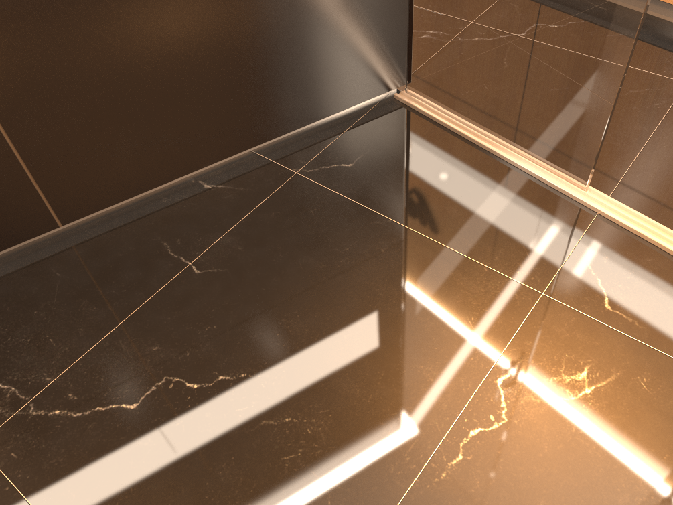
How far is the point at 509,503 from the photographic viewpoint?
1421 mm

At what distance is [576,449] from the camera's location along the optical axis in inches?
58.8

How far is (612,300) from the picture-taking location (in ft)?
5.84

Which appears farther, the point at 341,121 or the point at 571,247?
the point at 341,121

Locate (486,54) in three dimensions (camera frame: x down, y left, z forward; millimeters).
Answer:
(-691, -524, 2070)

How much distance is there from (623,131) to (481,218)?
74 centimetres

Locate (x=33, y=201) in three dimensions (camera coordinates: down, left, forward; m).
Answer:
(-0.17, 1.00, 1.97)

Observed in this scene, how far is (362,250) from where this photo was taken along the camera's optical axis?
1981 millimetres

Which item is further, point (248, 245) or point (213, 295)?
point (248, 245)

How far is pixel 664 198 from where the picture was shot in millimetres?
2037

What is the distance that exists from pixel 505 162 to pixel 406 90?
1.95 feet

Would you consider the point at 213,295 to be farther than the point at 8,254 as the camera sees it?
No

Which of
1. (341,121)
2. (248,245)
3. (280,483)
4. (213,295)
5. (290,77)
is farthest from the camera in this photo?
(341,121)

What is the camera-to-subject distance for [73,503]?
150 cm

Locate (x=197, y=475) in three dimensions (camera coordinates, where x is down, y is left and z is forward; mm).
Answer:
(571, 355, 1521)

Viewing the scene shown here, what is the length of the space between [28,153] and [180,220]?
20.8 inches

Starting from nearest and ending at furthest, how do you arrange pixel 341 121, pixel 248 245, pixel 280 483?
pixel 280 483 < pixel 248 245 < pixel 341 121

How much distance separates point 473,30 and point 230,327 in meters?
1.30

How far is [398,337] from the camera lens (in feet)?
5.73

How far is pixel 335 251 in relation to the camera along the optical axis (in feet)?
6.52

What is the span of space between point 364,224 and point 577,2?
931 millimetres

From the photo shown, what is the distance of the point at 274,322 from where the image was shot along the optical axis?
5.96 feet

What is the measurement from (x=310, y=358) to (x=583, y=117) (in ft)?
3.79
